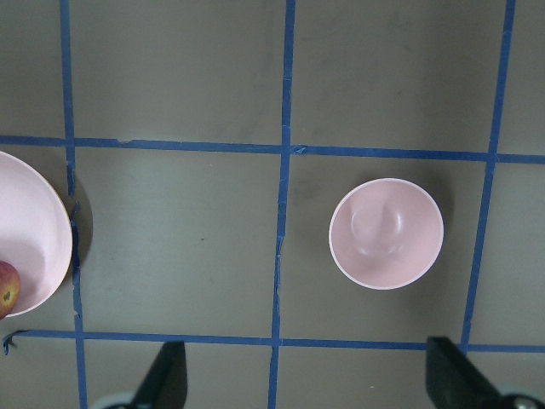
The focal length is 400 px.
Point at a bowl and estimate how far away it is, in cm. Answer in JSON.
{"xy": [387, 233], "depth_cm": 46.4}
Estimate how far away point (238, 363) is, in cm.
49.5
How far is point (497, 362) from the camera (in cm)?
49.6
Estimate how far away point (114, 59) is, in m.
0.428
